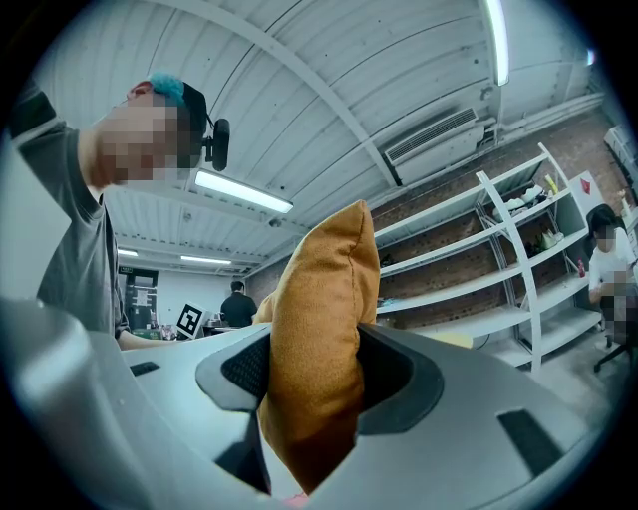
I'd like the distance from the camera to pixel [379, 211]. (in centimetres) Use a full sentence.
The range from the camera to pixel [379, 211] is 238.8 cm.
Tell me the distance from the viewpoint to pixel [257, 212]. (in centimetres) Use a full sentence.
Measured from the camera, pixel [257, 212] is 251.9 cm away.
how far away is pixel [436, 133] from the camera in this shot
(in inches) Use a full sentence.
Pixel [436, 133] has a depth from the camera of 46.8 in.
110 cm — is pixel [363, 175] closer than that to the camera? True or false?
False.
